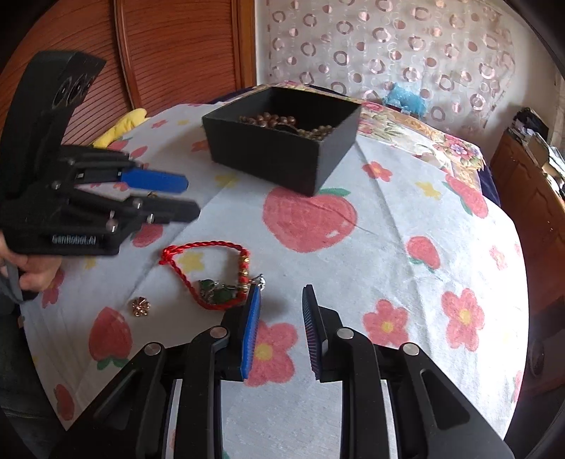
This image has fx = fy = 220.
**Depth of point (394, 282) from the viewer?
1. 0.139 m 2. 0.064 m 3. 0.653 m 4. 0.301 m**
1.

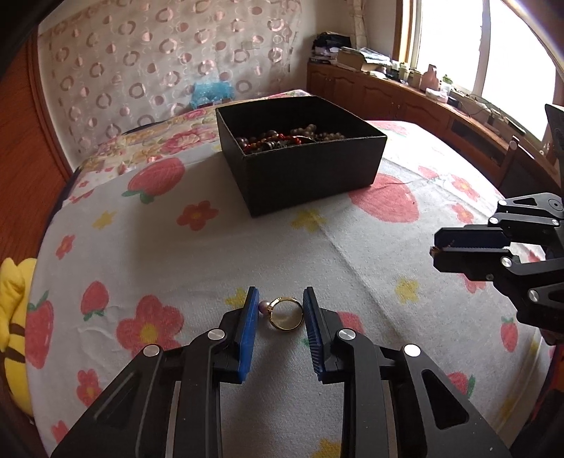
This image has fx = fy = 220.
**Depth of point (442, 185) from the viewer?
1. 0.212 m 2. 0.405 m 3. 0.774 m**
1.

